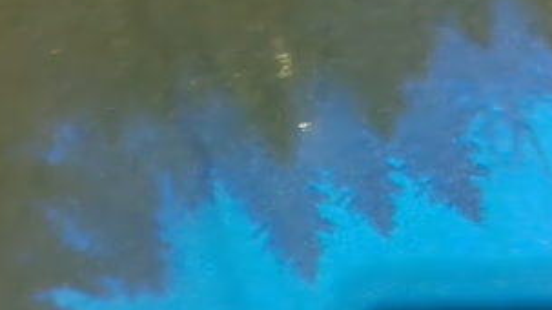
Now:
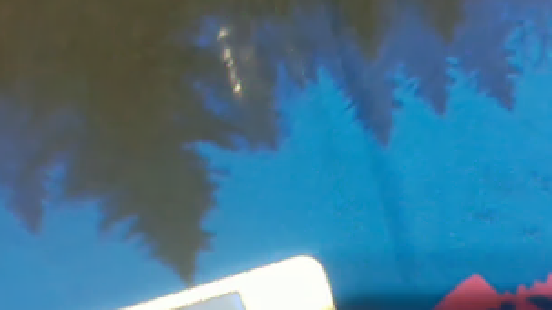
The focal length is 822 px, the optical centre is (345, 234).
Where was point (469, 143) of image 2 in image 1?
[423, 270]
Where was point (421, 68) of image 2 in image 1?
[354, 175]
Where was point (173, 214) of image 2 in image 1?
out of view
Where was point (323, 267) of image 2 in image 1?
out of view
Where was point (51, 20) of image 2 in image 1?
out of view
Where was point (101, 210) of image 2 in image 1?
out of view
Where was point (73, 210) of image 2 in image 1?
out of view
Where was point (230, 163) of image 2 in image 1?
out of view
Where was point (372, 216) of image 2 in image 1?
out of view
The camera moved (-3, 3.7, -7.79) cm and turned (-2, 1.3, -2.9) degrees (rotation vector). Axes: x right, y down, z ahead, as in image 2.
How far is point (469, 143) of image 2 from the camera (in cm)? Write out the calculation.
In image 1: (423, 270)
Lens distortion: small
Without the rotation = (423, 270) rotated by (2, -1.3, 2.9) degrees = (403, 245)
Shift in y = 245 - 143 = 102 px
Pixels from centre = 245 - 234 = 11 px
Depth = (focal length * move down - pixels from centre * move ahead) / shift = (822 * 3.7 - 11 * (-7.79)) / 102 = (3041.4 - (-85.69)) / 102 = 3127.09 / 102 = 30.7 cm
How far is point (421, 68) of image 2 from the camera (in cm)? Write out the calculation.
In image 1: (354, 175)
Lens distortion: small
Without the rotation = (354, 175) rotated by (2, -1.3, 2.9) degrees = (339, 146)
Shift in x = 339 - 421 = -82 px
Pixels from centre = 339 - 345 = -6 px
Depth = (focal length * move right - pixels from centre * move ahead) / shift = (822 * (-3) - (-6) * (-7.79)) / (-82) = (-2466 - 46.74) / (-82) = -2512.74 / (-82) = 30.6 cm
